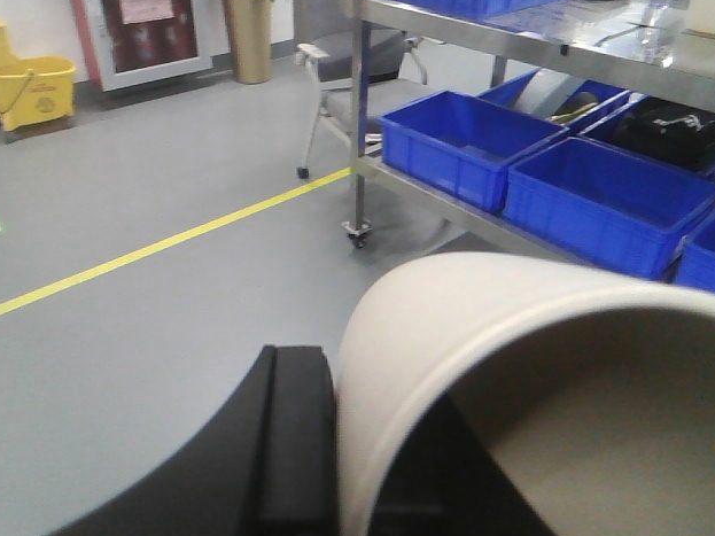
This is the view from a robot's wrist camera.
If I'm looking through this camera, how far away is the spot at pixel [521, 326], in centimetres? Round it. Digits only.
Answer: 8
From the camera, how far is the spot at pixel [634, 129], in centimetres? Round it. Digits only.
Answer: 164
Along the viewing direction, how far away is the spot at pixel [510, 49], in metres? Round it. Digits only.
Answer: 1.27
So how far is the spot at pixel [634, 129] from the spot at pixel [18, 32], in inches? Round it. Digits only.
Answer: 118
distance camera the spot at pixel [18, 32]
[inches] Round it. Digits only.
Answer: 115
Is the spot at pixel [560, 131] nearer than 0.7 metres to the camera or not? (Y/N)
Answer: N
